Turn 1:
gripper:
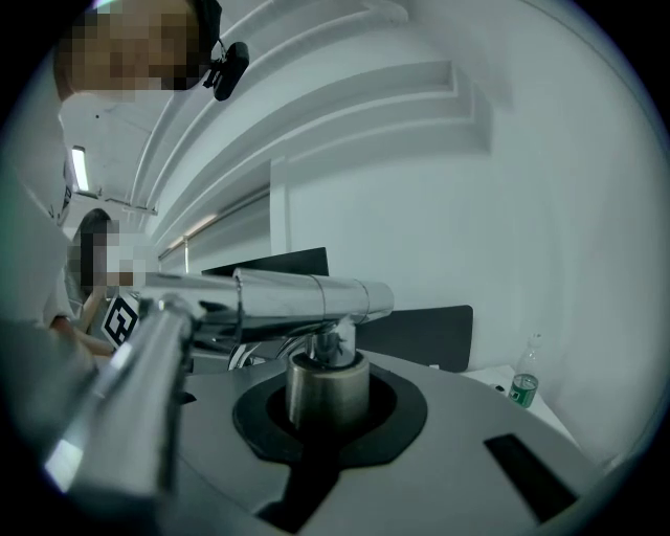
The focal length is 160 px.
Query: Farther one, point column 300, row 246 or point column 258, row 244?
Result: Point column 258, row 244
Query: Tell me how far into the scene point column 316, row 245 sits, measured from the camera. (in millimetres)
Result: 636mm
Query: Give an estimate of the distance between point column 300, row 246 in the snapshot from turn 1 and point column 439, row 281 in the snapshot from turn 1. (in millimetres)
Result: 553mm
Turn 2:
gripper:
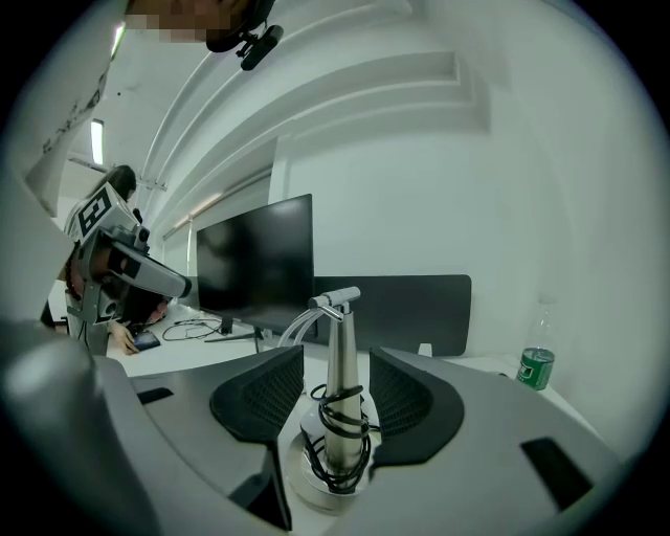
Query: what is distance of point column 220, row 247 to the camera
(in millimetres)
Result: 493mm
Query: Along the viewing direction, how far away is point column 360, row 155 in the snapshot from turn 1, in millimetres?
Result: 563mm
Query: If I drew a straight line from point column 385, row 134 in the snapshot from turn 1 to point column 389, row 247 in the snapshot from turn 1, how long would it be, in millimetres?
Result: 478mm
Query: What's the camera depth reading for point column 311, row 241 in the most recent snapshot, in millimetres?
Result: 371mm
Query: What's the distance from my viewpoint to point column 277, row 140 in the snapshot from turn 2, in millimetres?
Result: 706mm
